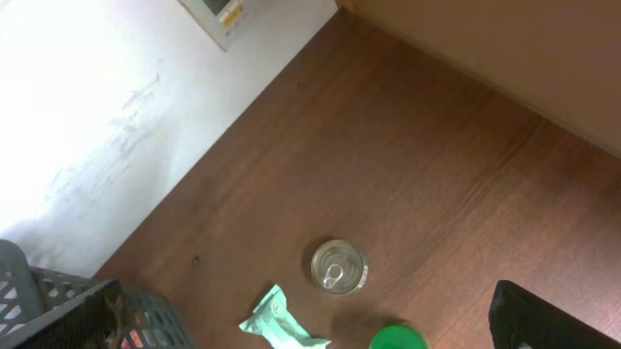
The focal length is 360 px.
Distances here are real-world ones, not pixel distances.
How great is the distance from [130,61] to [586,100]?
0.582 meters

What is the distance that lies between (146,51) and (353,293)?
444 millimetres

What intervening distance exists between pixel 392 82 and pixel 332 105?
0.357 ft

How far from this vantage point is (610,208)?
1.436 feet

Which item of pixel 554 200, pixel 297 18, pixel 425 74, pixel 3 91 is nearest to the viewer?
pixel 3 91

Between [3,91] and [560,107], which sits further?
[560,107]

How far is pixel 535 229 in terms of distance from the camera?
45.8cm

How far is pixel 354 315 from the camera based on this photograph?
1.635ft

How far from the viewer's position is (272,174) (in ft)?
2.021

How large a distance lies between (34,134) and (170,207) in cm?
25.9

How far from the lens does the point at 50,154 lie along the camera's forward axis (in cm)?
48.4

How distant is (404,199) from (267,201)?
0.224 meters

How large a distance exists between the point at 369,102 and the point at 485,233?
0.272m

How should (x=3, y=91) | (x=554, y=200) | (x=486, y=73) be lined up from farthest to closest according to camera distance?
(x=486, y=73) → (x=554, y=200) → (x=3, y=91)

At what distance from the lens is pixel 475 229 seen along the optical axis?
0.481 m

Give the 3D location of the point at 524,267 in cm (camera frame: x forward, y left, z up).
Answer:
(45.0, -27.1, -11.8)

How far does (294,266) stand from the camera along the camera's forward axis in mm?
550

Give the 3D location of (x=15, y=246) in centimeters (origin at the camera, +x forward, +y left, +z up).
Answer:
(36.6, 30.5, -7.5)

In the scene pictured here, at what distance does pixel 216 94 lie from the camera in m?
0.613

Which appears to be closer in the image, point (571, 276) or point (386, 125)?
point (571, 276)

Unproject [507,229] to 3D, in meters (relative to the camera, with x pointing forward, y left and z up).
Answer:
(0.469, -0.261, -0.072)

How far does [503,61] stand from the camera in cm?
47.3

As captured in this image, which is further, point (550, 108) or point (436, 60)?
point (436, 60)
